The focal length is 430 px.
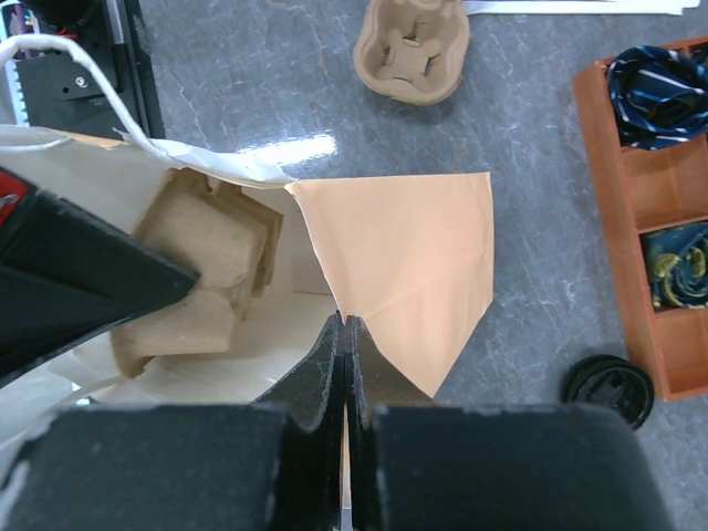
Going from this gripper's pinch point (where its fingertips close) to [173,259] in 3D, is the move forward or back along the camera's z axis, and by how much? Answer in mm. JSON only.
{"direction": "forward", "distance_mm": 45}

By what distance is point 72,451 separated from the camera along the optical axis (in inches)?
1.26

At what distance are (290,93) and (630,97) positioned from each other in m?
0.342

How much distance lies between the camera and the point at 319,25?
0.458m

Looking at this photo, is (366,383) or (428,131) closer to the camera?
(366,383)

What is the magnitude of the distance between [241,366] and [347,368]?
0.474 feet

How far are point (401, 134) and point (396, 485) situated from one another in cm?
46.3

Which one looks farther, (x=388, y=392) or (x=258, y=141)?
(x=258, y=141)

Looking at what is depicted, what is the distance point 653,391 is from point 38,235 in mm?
529

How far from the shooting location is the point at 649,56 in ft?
1.298

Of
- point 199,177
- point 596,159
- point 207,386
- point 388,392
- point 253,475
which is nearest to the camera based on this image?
point 253,475

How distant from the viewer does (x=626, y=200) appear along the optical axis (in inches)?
16.53

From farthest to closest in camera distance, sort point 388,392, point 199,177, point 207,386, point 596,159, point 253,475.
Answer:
point 596,159 → point 207,386 → point 199,177 → point 388,392 → point 253,475

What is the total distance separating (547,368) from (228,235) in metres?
0.410

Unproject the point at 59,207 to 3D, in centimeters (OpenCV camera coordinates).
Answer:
(-9.2, -1.9, 13.5)

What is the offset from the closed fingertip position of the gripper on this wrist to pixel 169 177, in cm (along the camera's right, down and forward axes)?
(-8.0, -6.1, 4.5)

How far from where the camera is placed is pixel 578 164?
0.467 m

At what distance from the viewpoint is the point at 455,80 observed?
0.413 metres

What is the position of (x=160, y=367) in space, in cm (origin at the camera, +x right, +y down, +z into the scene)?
(-10.1, 5.4, 22.8)

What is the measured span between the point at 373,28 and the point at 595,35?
0.812 feet

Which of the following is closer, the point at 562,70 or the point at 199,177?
the point at 199,177

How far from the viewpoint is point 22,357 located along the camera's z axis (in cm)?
14.6

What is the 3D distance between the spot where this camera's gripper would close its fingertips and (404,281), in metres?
0.059

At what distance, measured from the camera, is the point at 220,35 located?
458 mm

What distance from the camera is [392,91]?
415mm

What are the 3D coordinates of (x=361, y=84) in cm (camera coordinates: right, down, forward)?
(1.0, -19.5, 46.2)

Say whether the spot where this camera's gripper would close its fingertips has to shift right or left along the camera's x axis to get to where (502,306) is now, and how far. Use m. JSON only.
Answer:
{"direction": "right", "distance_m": 0.167}
